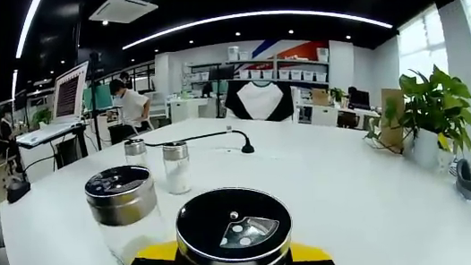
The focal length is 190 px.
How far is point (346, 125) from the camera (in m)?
2.990
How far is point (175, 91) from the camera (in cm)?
588.2
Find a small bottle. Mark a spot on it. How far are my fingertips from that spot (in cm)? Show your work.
Where the fingertips would meet: at (249, 235), depth: about 12.8 cm
Small bottle: at (176, 158), depth: about 30.3 cm
Forward = object depth - fingertip depth = 30.3 - 12.8 = 17.5 cm
Right of the fingertips: about -10.6 cm
Down from the fingertips: about -5.5 cm
Straight-line distance = sqrt(forward^2 + right^2 + down^2) = sqrt(17.5^2 + (-10.6)^2 + (-5.5)^2) = 21.2 cm
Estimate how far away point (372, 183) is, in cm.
33.7
